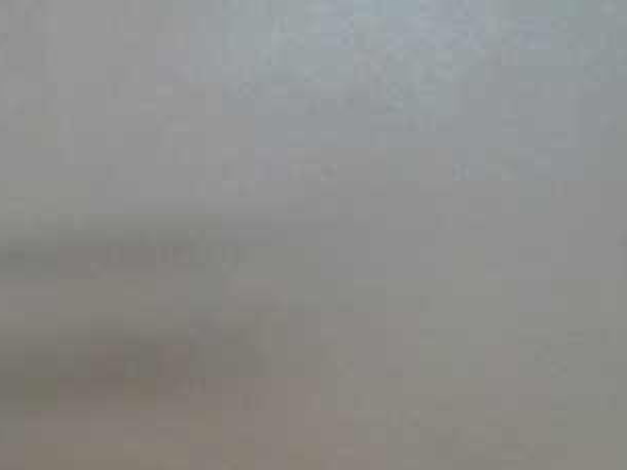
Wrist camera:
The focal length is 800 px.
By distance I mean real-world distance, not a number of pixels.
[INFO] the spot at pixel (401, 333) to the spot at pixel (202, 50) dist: 27 cm.
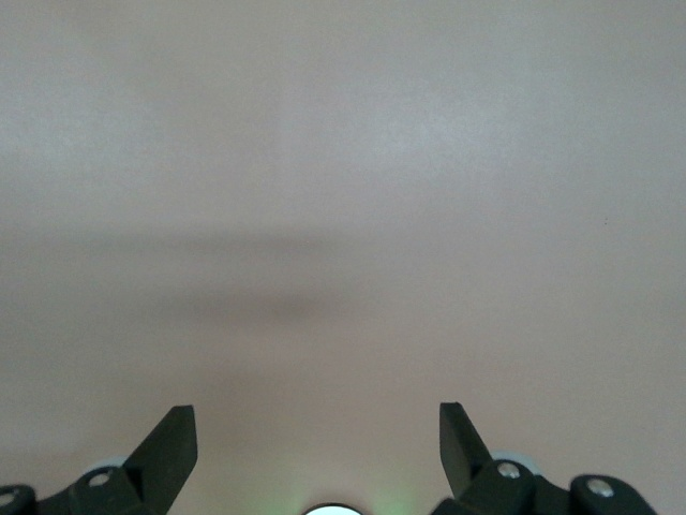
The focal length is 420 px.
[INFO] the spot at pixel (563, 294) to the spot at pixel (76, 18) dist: 80 cm.
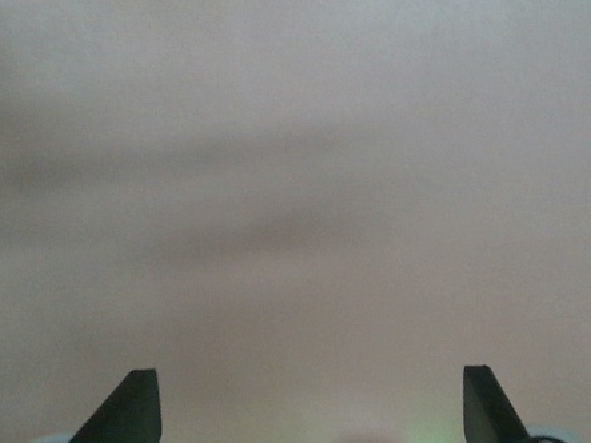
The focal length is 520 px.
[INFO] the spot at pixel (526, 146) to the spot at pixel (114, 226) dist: 51 cm.
